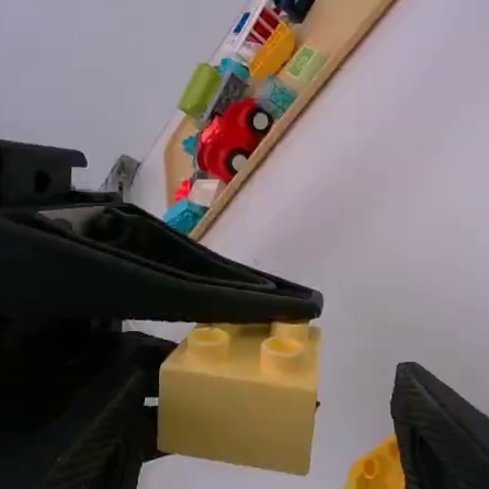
How broad is the yellow block? Answer in a sentence.
It's about 3.2 cm across.
